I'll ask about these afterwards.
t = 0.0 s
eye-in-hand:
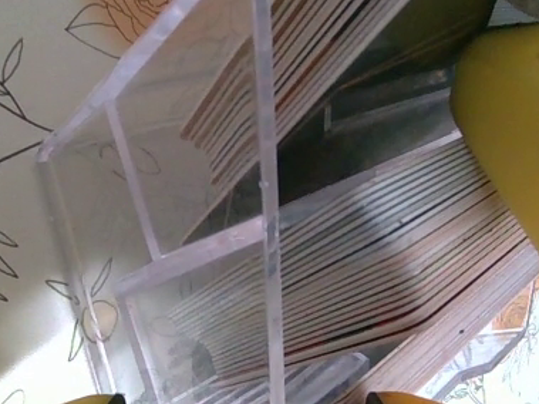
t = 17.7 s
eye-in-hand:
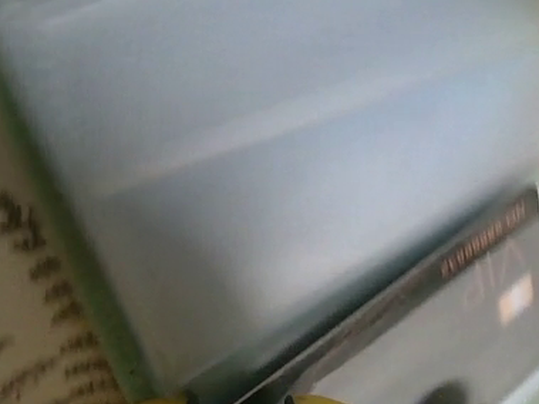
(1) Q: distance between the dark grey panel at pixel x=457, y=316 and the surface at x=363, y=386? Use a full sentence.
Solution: The Euclidean distance from the dark grey panel at pixel x=457, y=316 to the surface at x=363, y=386 measures 3.1 cm.
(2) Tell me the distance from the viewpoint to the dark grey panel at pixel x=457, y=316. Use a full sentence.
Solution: The dark grey panel at pixel x=457, y=316 appears at a camera distance of 13.4 cm.
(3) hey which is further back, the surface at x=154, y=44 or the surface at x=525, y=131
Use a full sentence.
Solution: Out of the surface at x=154, y=44 and the surface at x=525, y=131, the one further from the camera is the surface at x=525, y=131.
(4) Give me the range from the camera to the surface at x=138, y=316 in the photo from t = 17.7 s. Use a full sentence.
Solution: The photo places the surface at x=138, y=316 in the photo from t = 17.7 s at a depth of 8.8 cm.
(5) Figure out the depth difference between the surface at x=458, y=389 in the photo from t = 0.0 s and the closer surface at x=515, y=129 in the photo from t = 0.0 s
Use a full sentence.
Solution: From the camera, the surface at x=458, y=389 in the photo from t = 0.0 s is more distant than the surface at x=515, y=129 in the photo from t = 0.0 s by 16.1 cm.
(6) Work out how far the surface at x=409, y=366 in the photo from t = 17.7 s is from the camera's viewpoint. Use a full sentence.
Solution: The surface at x=409, y=366 in the photo from t = 17.7 s is at a depth of 12.7 cm.
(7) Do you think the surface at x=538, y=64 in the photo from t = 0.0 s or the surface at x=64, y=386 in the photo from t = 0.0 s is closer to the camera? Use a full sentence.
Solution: Of the surface at x=538, y=64 in the photo from t = 0.0 s and the surface at x=64, y=386 in the photo from t = 0.0 s, the one in front from the camera's view is the surface at x=538, y=64 in the photo from t = 0.0 s.
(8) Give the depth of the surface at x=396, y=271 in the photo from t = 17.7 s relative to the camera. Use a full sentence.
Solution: Looking through the camera, the surface at x=396, y=271 in the photo from t = 17.7 s is about 12.1 cm away.
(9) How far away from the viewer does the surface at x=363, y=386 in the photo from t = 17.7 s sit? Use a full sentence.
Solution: The z-distance from the camera to the surface at x=363, y=386 in the photo from t = 17.7 s is 12.0 cm.
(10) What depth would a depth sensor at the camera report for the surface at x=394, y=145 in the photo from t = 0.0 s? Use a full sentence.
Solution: From where the picture was taken, the surface at x=394, y=145 in the photo from t = 0.0 s is about 8.2 cm away.
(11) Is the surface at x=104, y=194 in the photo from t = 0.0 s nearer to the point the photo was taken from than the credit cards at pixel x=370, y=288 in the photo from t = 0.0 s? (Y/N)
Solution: N
